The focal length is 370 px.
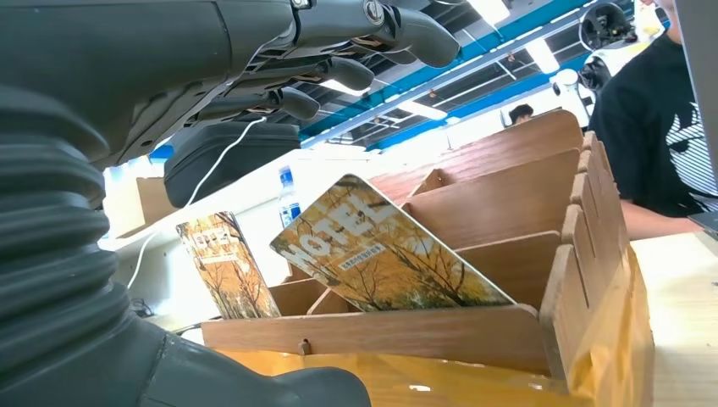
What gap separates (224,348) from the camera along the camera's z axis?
0.642ft

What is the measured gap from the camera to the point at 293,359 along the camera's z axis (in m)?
0.155

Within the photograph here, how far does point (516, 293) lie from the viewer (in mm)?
125
